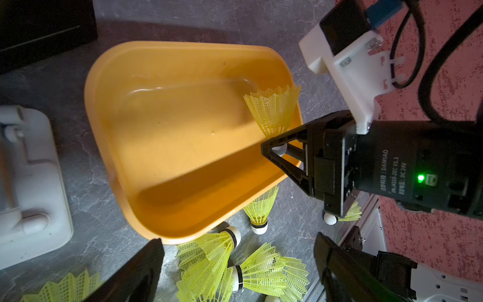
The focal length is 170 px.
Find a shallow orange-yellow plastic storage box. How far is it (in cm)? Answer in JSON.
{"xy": [178, 134], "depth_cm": 21.1}
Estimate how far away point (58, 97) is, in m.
0.153
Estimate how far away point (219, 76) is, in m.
0.240
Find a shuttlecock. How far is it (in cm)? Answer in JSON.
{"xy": [257, 210], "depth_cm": 23.0}
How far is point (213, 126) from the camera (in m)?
0.241
